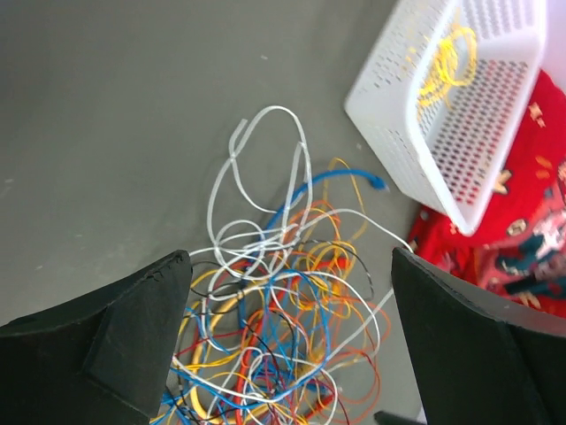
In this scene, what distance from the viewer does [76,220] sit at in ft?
0.732

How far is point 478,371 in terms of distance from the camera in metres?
0.079

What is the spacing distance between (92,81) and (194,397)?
10.54 inches

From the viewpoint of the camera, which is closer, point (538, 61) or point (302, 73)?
point (302, 73)

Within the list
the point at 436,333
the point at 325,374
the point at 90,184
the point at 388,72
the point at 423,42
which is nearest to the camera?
the point at 436,333

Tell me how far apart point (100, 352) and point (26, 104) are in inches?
7.15

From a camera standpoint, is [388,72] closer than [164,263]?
No

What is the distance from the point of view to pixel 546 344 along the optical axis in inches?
2.28

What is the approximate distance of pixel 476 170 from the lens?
47.7 cm

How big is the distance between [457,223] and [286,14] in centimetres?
29.7

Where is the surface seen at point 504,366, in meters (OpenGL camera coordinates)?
(0.044, -0.031, -0.070)

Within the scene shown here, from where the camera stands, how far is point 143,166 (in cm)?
24.6

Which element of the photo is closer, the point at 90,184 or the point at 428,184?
the point at 90,184

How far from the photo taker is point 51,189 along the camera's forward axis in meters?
0.211

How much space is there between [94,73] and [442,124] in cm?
47.7

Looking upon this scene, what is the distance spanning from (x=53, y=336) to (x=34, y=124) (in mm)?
185

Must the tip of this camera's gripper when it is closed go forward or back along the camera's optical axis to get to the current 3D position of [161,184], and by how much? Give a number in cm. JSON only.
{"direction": "forward", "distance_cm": 10.9}

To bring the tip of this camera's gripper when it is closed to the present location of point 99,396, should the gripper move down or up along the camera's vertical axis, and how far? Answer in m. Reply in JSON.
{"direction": "down", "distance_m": 0.024}

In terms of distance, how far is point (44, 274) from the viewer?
8.53 inches

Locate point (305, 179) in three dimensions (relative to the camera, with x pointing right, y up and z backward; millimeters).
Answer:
(19, 35, -362)

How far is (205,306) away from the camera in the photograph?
301mm

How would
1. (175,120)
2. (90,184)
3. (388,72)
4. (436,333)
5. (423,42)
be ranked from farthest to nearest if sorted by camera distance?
(388,72)
(423,42)
(175,120)
(90,184)
(436,333)

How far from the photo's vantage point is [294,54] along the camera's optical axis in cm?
32.1

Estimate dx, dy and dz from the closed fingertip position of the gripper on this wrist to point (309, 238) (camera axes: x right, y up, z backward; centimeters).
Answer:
(2.3, -0.9, -23.5)

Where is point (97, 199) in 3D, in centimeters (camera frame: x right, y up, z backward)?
(-12.7, 0.9, -22.9)

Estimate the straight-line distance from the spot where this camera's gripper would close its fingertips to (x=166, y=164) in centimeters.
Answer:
15.2

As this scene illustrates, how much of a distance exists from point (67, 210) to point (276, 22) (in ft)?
0.742
